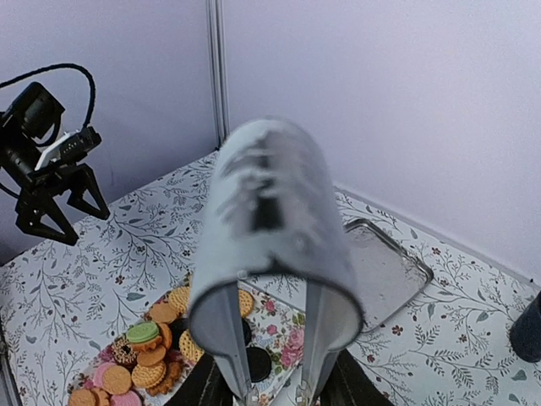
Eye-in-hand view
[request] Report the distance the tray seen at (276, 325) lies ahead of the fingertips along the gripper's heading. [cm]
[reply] 19.7 cm
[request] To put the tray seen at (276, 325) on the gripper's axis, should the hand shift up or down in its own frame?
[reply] down
